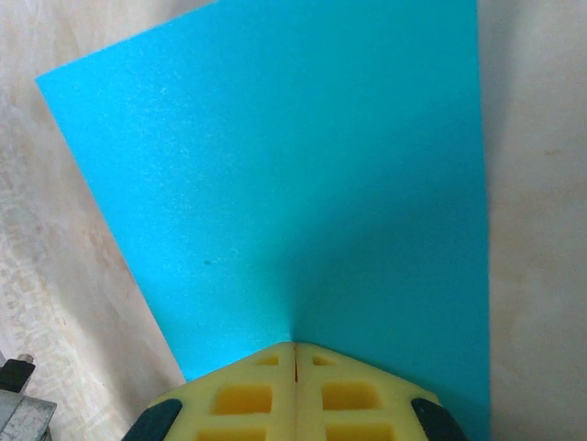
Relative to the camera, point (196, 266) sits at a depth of 4 inches.
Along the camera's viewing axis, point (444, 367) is 3 inches out.
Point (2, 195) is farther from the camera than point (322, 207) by 9 inches.
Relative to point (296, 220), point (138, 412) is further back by 4 inches.
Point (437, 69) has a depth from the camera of 2 inches.
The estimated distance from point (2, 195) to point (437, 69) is 14 inches.
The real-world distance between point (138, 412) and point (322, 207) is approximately 7 inches.
